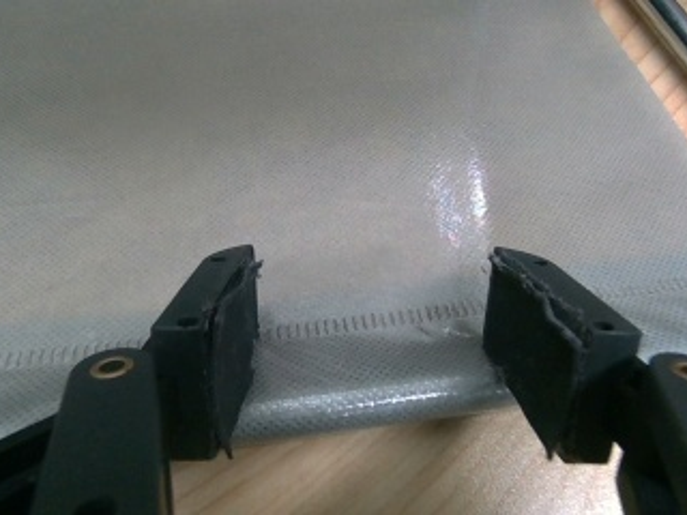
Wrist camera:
The surface at x=454, y=340 and the surface at x=237, y=93: how much farther off is the second one?
(A) 0.05 m
(B) 0.03 m
A
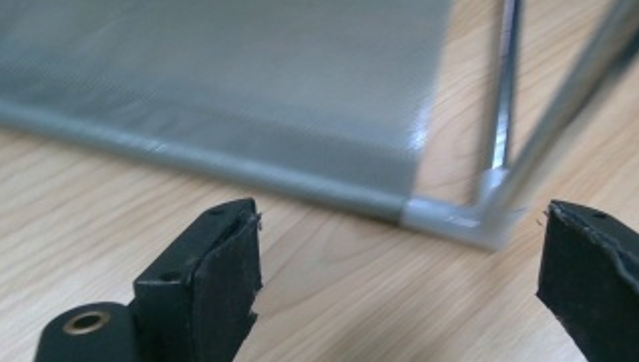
The surface at x=467, y=314 and the surface at x=79, y=83: how much farther off is the second one?
(A) 0.06 m
(B) 0.02 m
(C) 0.03 m
A
